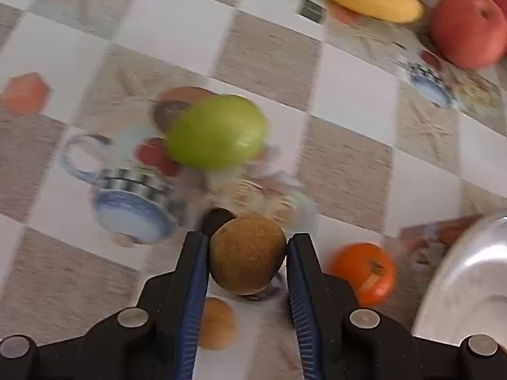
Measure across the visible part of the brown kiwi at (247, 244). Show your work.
Physical span: about 2.8 cm
Opposite edges: (242, 298), (251, 213)
Span in pixels = sqrt((251 - 242)^2 + (298 - 213)^2) = 85 px
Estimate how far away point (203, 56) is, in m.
0.249
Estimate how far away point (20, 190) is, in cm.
18.7
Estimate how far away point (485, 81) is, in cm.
33.2
